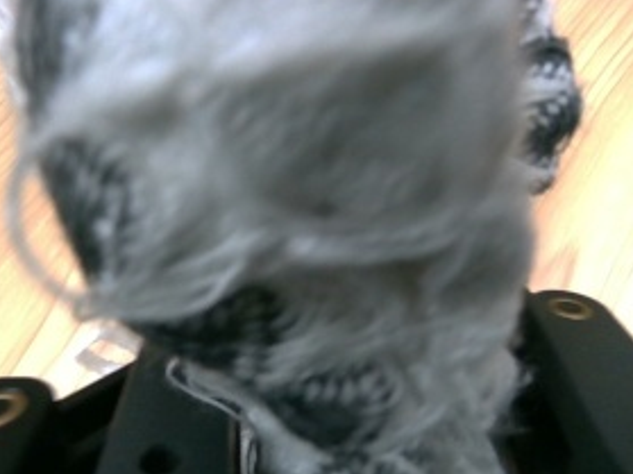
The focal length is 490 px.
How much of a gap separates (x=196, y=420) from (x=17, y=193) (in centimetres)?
13.5

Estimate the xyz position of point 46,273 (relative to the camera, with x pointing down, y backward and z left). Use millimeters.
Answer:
(11, -147, 81)

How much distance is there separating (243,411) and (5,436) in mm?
28

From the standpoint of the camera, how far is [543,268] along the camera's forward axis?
0.125 metres

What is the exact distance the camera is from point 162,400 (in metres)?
0.064

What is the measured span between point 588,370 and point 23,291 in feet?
0.483

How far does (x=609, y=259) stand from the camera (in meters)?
0.123

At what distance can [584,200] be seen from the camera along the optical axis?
131mm

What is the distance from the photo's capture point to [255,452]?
60 mm

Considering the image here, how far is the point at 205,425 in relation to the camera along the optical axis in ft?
0.198

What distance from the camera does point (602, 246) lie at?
125 mm

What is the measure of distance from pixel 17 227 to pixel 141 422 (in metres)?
0.122

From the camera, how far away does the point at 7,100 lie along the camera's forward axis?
7.04 inches

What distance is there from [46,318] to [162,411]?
9.8cm

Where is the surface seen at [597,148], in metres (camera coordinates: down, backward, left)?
(-0.024, -0.136, -0.078)

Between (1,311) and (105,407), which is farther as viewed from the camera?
(1,311)

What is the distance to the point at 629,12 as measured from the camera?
153mm

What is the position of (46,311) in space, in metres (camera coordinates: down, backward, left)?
(0.022, -0.142, 0.078)
